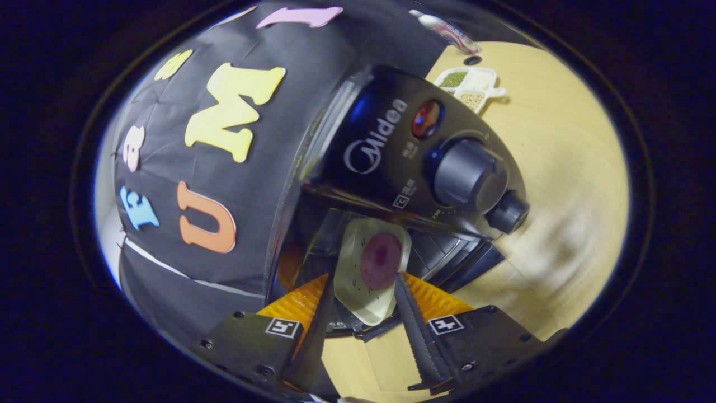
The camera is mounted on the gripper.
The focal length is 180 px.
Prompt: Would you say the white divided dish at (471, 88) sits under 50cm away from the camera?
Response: Yes.

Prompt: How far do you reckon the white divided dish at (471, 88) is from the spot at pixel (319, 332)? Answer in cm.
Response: 40.5cm.

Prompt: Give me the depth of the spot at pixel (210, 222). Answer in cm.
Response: 48.5cm.

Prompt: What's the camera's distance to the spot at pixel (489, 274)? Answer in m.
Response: 0.130m.

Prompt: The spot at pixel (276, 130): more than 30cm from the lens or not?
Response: Yes.

